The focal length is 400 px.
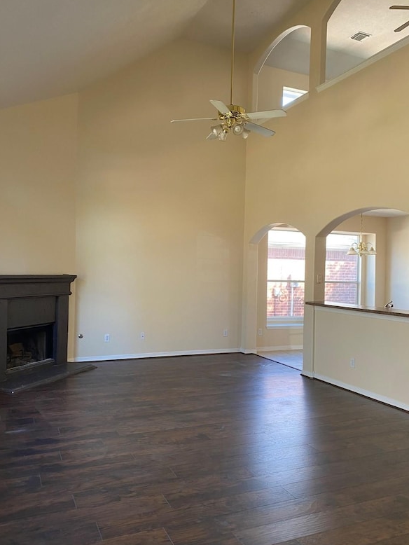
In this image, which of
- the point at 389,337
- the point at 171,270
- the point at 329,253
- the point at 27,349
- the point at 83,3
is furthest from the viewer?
the point at 329,253

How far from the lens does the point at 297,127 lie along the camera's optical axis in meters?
5.84

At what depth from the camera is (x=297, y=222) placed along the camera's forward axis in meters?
5.78

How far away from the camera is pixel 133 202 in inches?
245

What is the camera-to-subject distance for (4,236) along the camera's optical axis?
16.0 ft

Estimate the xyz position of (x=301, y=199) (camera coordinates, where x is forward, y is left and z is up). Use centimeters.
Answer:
(571, -139, 105)

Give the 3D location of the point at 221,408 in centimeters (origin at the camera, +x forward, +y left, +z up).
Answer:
(412, -18, -141)

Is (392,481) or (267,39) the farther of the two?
(267,39)

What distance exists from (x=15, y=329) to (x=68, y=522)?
337 centimetres

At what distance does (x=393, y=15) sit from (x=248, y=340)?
5438 millimetres

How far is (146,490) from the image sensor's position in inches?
98.7

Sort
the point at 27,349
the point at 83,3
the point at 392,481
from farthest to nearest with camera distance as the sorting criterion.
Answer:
the point at 27,349 > the point at 83,3 > the point at 392,481

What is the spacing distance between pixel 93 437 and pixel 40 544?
1.32 m

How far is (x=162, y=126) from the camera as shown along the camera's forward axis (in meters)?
6.42

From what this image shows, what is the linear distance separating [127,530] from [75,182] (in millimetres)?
4789

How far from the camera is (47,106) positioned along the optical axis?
5352 millimetres

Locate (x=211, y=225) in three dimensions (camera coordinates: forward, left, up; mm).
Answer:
(6830, -125, 812)

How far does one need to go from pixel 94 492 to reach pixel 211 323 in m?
4.52

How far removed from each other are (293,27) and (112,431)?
6.04 metres

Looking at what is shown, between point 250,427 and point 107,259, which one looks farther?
point 107,259

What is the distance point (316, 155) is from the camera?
5.46 m

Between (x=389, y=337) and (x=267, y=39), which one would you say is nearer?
(x=389, y=337)

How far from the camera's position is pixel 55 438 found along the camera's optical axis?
324 cm
